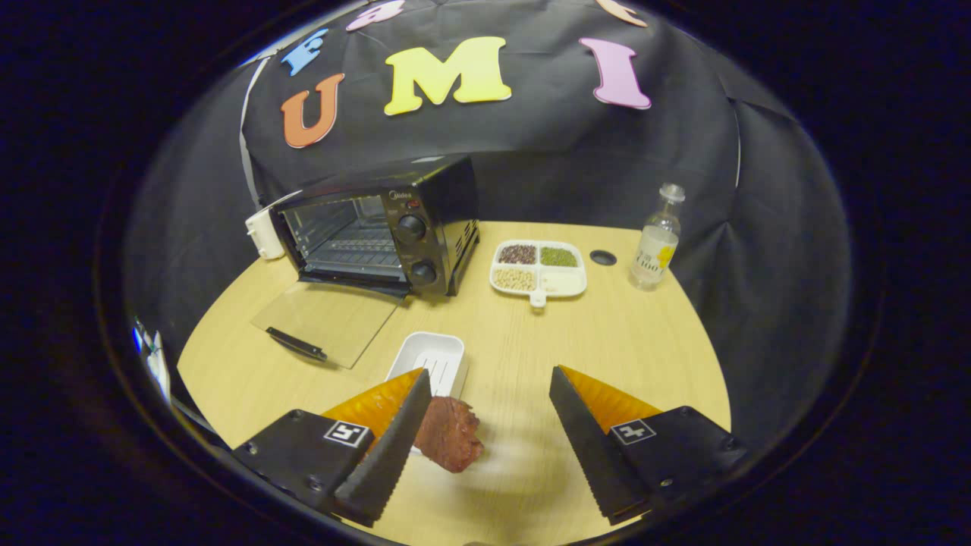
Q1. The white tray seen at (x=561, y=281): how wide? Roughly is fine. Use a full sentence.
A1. The estimated width of the white tray seen at (x=561, y=281) is 16 centimeters.

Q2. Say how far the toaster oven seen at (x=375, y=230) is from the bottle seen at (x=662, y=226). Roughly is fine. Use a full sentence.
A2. As the crow flies, the toaster oven seen at (x=375, y=230) to the bottle seen at (x=662, y=226) is 55 centimeters.

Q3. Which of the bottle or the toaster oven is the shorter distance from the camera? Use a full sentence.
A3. Of the bottle and the toaster oven, the shallower in depth is the bottle.

